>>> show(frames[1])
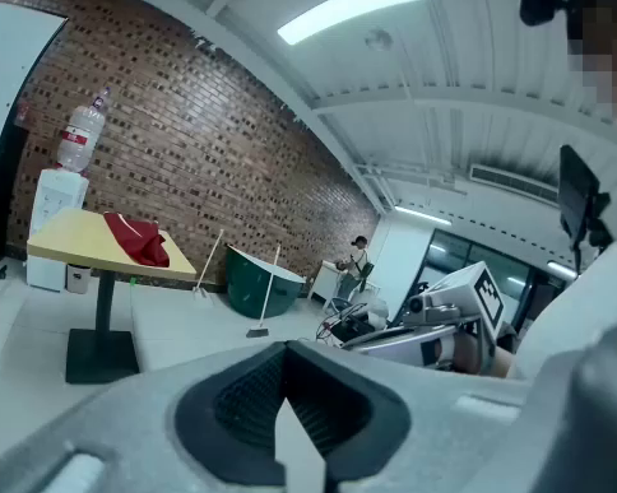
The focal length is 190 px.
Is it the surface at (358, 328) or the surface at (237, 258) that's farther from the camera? I think the surface at (237, 258).
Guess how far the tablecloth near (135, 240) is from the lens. 0.61 meters.
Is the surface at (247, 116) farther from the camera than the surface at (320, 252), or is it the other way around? The surface at (320, 252) is farther.
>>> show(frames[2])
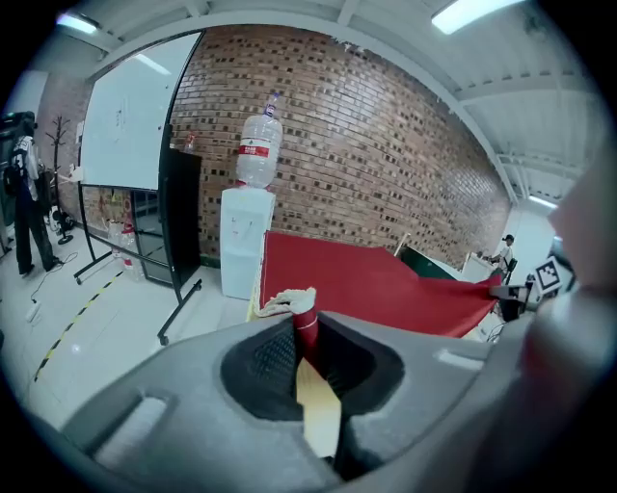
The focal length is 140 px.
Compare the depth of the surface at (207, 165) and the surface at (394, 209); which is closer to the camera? Closer: the surface at (207, 165)
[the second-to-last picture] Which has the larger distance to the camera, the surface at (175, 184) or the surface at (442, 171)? The surface at (442, 171) lies farther out.
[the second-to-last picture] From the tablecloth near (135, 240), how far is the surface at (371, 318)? Just about 1.58 meters.
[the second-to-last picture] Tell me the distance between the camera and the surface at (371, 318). About 1.43 meters from the camera.
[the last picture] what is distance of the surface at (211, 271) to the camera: Roughly 1.26 meters.
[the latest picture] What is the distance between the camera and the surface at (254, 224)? Close to 0.85 meters.
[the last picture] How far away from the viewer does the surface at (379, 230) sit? Maybe 1.42 meters.
